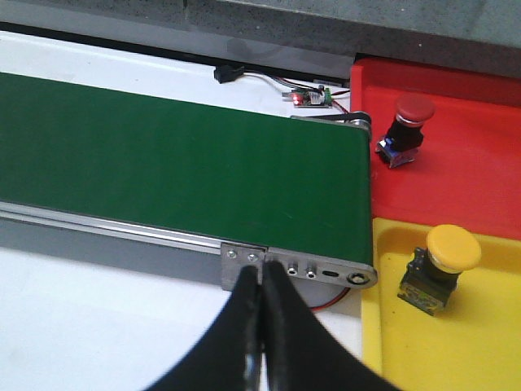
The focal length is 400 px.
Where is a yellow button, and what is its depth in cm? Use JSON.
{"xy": [453, 249], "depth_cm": 28.5}
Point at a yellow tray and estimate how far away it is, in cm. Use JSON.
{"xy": [480, 350], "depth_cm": 31.5}
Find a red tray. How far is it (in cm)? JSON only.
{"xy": [464, 187], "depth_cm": 42.7}
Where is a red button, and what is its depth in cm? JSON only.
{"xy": [411, 110], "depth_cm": 38.7}
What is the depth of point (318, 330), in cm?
7.8
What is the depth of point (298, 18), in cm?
48.1
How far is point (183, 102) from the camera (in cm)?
38.8
